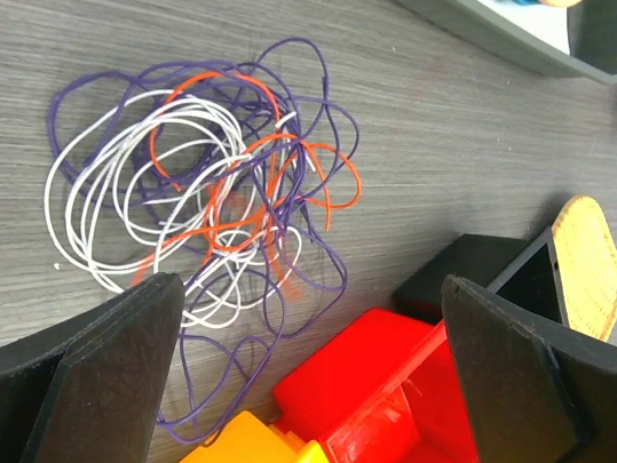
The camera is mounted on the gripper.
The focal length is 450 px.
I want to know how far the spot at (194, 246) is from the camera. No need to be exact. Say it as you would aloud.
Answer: Two hundred sixty-six millimetres
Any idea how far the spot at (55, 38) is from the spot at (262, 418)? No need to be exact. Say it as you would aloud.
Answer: Two hundred fifty-one millimetres
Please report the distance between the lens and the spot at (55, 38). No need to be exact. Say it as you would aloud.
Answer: Two hundred eighteen millimetres
